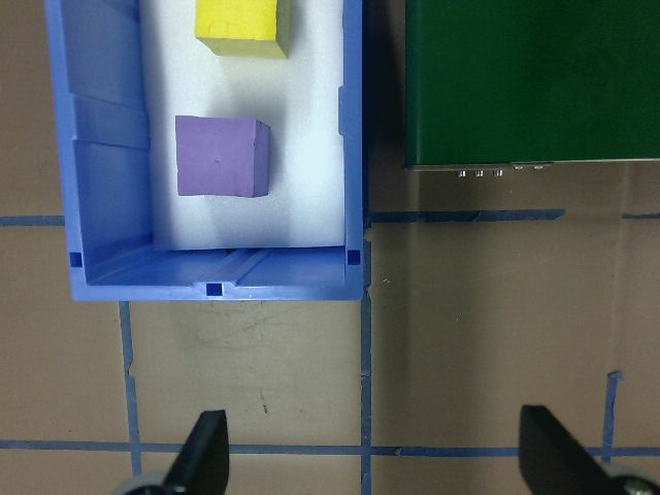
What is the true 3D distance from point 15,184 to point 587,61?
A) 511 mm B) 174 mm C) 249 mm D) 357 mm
A)
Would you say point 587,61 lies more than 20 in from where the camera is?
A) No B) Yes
A)
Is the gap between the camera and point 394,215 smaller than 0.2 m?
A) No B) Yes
A)
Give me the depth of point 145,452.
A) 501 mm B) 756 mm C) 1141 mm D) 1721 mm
A)
